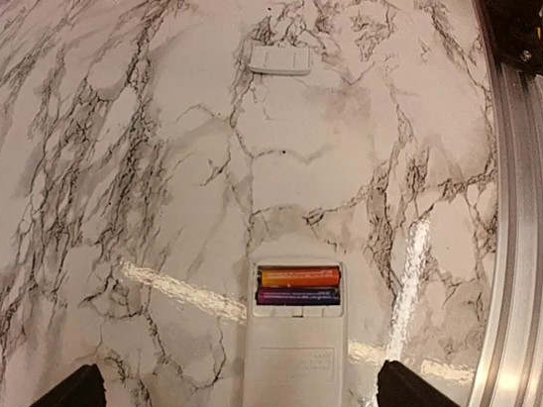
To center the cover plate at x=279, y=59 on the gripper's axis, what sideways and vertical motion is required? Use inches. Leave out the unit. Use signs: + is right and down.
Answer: [1.3, -3.9]
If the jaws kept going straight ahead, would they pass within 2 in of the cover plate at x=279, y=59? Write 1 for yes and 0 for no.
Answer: 0
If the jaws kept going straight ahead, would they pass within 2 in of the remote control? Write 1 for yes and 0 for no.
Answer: 0
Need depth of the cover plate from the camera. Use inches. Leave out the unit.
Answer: 9.9
